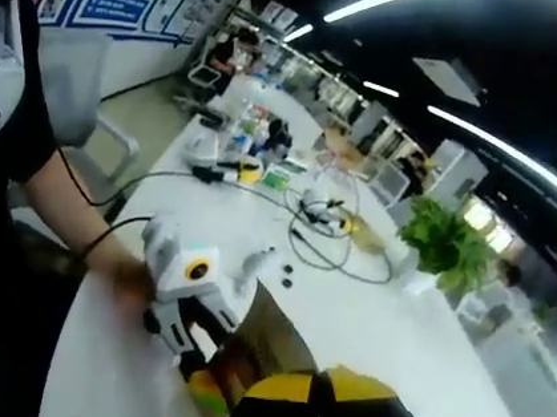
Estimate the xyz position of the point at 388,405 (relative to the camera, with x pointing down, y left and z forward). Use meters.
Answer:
(0.065, -0.035, 0.071)

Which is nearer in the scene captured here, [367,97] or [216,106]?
[216,106]

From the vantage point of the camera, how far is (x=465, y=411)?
47.0 centimetres

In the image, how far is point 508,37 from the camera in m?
1.688

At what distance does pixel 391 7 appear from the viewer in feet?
9.700

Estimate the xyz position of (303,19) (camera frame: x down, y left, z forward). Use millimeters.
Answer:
(-4167, -385, 5150)

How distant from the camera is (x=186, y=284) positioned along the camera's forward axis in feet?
0.896

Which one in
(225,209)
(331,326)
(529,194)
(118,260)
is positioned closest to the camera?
(118,260)

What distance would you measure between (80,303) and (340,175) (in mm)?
1369

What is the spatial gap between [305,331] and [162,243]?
0.324 meters

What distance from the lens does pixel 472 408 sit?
0.489m

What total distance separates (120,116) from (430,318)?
3242 mm

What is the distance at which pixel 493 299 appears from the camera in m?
2.084

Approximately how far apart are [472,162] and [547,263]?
8.015 ft

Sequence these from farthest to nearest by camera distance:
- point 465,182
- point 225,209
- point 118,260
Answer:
point 465,182, point 225,209, point 118,260

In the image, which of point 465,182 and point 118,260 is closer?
point 118,260

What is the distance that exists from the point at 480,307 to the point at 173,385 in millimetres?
2953

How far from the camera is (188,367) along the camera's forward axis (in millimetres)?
230

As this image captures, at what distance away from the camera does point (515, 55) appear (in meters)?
1.809

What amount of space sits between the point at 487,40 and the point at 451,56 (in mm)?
862

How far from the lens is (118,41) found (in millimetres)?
2266

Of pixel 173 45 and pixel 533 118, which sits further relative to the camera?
pixel 173 45

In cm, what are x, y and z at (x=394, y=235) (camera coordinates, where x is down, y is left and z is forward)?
(12.6, -55.9, 128.7)
